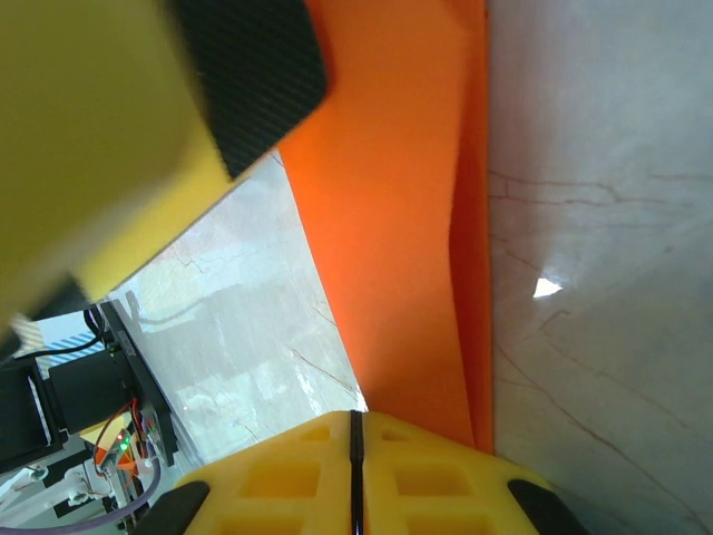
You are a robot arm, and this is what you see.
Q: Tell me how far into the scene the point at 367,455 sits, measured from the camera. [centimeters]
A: roughly 6.9 cm
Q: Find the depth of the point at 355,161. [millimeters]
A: roughly 72 mm
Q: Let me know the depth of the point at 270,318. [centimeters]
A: roughly 12.8 cm
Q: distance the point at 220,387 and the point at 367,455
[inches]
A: roughly 5.6 in
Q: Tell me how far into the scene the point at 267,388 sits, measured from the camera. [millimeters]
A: roughly 145 mm
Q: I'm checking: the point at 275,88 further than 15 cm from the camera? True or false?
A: false
